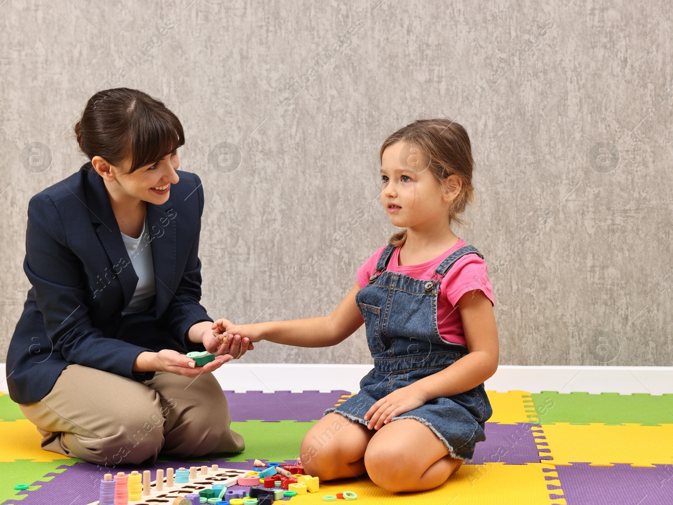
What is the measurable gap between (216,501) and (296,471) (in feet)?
0.83

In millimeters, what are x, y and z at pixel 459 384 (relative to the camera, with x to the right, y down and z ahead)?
(259, 278, 1459)

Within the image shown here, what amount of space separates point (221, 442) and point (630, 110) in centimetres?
186

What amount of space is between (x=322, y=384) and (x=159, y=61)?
1.39m

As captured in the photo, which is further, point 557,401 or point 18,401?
point 557,401

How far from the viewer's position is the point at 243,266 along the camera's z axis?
104 inches

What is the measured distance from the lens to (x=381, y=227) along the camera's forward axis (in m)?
2.61

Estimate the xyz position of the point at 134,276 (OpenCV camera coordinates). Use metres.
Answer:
(-0.51, 0.06, 1.71)

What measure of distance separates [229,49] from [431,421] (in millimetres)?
1747

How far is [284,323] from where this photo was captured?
66.0 inches

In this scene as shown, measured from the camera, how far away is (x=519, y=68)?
8.35 ft

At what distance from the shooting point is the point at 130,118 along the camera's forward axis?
1567 mm

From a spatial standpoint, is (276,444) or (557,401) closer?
(276,444)

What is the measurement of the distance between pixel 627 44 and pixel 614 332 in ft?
3.43

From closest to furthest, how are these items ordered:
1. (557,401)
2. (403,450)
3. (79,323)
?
(403,450)
(79,323)
(557,401)

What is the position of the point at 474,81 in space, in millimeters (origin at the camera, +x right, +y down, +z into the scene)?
(510, -632, 2553)

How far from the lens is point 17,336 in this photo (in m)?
1.78

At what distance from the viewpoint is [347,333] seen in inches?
67.6

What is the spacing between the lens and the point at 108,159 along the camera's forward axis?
5.26 ft

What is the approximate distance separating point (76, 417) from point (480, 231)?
5.14 feet

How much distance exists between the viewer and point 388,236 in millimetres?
2591

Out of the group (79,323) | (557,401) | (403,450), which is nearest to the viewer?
(403,450)
